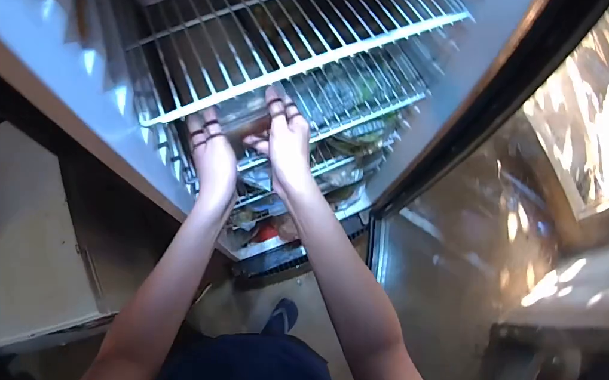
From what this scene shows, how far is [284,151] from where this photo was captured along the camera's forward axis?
0.450 metres

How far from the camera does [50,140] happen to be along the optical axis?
0.197 m

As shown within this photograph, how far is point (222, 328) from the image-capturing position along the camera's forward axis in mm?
1425

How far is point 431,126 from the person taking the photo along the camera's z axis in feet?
2.290

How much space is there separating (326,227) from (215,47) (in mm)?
249

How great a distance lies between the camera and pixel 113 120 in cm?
27.7

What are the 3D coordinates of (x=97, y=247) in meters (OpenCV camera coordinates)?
(-0.438, 0.133, 0.695)

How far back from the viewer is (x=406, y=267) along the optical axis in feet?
4.069

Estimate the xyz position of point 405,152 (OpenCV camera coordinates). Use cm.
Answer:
(24.5, -8.5, 85.9)

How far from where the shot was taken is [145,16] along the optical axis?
40.5 centimetres

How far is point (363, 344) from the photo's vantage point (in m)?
0.429

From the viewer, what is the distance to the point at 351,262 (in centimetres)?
43.8

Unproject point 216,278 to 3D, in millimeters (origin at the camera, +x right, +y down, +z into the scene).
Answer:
(-355, 372, 1473)
